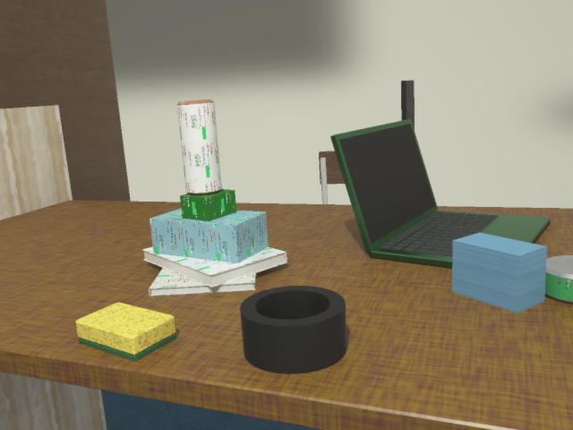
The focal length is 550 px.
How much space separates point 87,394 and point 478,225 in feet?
4.039

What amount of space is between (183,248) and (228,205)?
9.1cm

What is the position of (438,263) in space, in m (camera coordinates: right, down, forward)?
(0.213, 0.068, 0.780)

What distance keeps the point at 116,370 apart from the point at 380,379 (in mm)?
257

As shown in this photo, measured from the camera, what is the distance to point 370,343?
0.563 metres

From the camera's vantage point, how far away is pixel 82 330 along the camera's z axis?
23.31 inches

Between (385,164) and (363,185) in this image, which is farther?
(385,164)

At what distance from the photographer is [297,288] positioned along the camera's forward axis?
59.3cm

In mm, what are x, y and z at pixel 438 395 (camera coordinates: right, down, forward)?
(127, 151, 464)

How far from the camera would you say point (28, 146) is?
1.373 m

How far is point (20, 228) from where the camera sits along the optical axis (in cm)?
119.2

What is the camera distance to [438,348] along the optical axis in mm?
544

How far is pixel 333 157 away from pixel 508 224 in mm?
1808

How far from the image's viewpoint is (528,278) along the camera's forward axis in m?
0.617

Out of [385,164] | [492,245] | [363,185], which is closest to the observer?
[492,245]

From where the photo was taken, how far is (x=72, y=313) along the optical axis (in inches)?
27.10

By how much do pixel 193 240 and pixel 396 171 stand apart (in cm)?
38.5

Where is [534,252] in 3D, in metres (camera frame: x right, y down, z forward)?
(0.274, 0.041, 0.617)

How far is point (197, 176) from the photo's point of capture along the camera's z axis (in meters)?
0.779

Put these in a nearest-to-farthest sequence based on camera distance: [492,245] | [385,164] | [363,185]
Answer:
1. [492,245]
2. [363,185]
3. [385,164]

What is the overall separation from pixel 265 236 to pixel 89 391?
1.076 meters

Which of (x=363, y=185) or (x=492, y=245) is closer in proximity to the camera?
(x=492, y=245)
